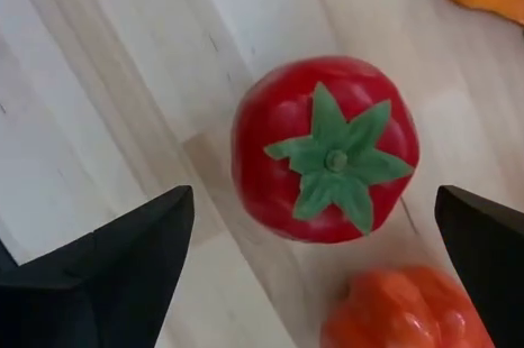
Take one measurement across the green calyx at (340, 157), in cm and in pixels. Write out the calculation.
Actual size ≈ 4.4 cm
Endpoints: (297, 218), (379, 103)
Size in the image = √((379 - 297)² + (218 - 103)²) = 141 px
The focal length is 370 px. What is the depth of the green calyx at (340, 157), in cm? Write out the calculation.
Distance from the camera = focal length · actual size / size in the image = 370 · 4.4 / 141 = 11.5 cm
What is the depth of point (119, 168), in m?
0.172
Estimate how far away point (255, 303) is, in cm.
18.7
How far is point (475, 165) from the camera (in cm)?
18.1
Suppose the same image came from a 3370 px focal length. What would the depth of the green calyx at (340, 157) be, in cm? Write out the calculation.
Distance from the camera = focal length · actual size / size in the image = 3370 · 4.4 / 141 = 105.2 cm
